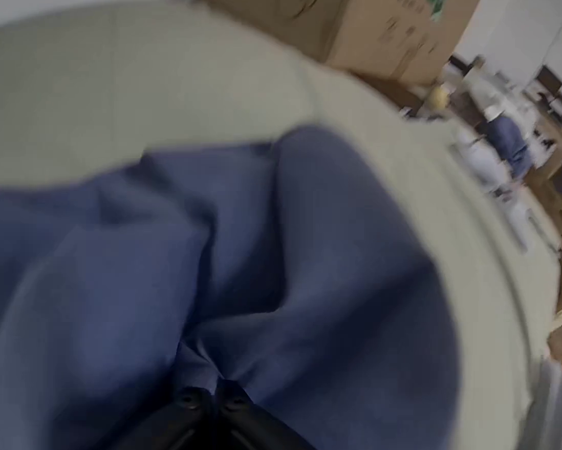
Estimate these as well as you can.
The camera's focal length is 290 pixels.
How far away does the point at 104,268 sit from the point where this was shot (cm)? 12.2 centimeters
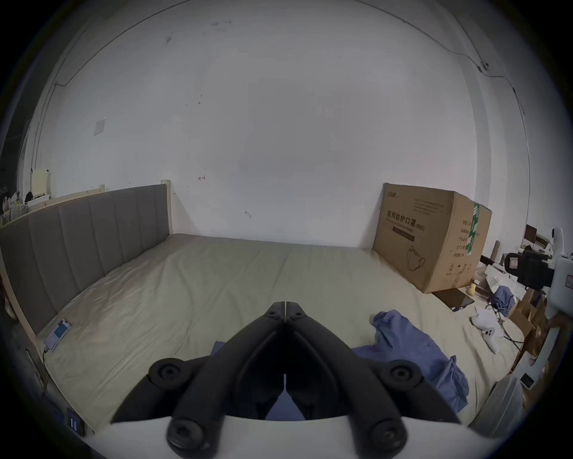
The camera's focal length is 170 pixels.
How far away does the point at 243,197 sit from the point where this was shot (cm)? 105.1 centimeters
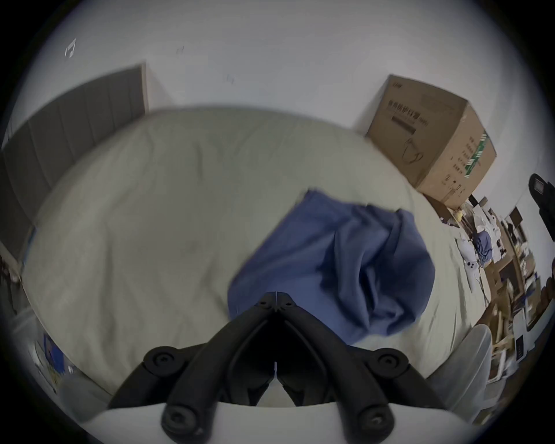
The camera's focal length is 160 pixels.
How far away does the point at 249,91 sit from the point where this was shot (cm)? 74.5 centimeters
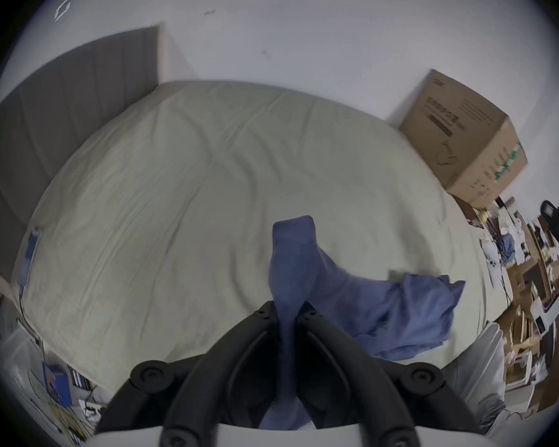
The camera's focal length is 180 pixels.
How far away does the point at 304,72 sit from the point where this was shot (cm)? 75.2 centimeters
